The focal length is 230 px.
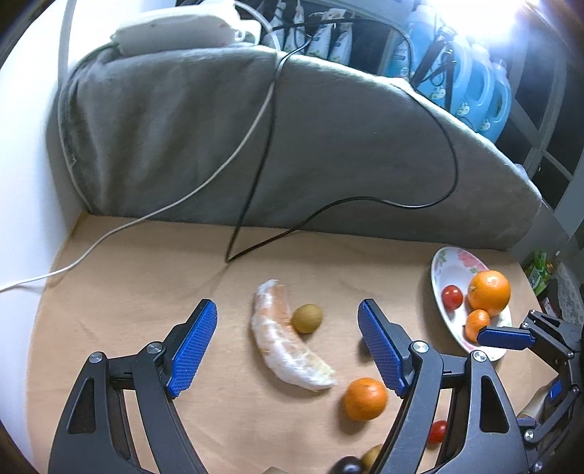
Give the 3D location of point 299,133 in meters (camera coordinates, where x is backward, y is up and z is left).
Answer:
(-0.179, 0.095, -0.011)

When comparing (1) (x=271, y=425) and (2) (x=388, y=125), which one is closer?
(1) (x=271, y=425)

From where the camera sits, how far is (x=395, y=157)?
0.651 ft

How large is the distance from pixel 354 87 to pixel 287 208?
0.140 meters

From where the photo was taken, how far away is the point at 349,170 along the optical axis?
0.209 metres

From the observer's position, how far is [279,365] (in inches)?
5.40

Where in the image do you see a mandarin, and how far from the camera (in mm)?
(365, 398), 120 mm

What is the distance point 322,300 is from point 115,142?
0.820 ft

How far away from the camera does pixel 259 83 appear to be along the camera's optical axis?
14.3 centimetres

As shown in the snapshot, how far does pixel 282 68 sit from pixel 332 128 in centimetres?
6.9

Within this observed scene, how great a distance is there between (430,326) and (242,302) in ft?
0.662

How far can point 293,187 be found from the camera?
221 millimetres

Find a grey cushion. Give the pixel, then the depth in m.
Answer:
(256, 139), 0.180 m

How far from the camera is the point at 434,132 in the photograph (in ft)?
0.575

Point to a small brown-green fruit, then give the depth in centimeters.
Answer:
(307, 318), 16.8 centimeters

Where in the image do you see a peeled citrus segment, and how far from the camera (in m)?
(285, 346), 0.148 m

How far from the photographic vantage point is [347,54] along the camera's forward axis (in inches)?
17.77

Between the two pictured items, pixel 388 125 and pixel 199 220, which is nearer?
pixel 388 125

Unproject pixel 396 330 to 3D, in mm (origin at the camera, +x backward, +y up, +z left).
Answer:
(-83, -38, -47)

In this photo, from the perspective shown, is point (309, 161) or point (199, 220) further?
point (199, 220)

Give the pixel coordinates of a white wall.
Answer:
(26, 182)

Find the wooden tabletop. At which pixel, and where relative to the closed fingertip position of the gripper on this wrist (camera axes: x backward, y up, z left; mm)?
(146,274), offset (-49, 6, 131)

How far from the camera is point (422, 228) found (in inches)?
10.97
